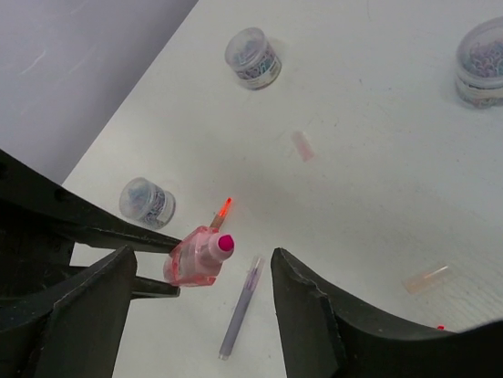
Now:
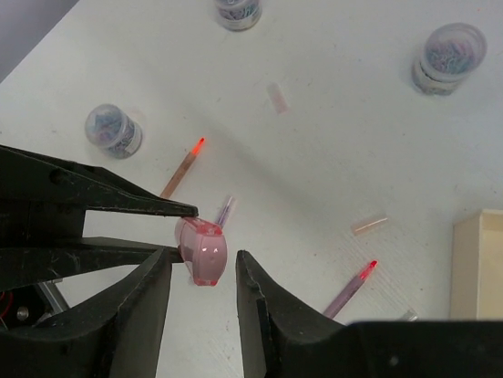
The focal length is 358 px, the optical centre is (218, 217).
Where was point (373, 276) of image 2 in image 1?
hidden
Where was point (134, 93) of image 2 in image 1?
[169, 165]
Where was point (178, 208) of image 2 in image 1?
moved
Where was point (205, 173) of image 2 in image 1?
[233, 235]
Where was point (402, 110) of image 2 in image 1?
[451, 133]
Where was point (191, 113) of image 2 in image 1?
[219, 175]
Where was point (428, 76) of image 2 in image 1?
[474, 86]
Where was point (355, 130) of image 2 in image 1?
[394, 164]
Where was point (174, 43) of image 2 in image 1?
[203, 112]
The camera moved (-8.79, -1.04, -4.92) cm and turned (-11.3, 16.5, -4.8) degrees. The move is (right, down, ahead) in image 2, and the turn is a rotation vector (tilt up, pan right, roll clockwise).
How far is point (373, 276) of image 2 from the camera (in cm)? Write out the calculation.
Same point in image 1: hidden, so can't triangulate
Depth by eye ≈ 39.8 cm
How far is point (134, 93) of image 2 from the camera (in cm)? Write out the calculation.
Same point in image 1: (169, 165)
Lens distortion: small
With the camera's turn undone = (169, 165) rotated by (11.3, -16.5, 4.8) degrees = (59, 72)
Shift in x = 59 − 134 = -75 px
Pixels from centre = 59 − 218 = -159 px
Depth = (focal length × move right − pixels from centre × move ahead) ÷ shift = (358 × (-8.79) − (-159) × (-4.92)) ÷ (-75) = (-3146.82 − 782.28) ÷ (-75) = -3929.1 ÷ (-75) = 52.4 cm
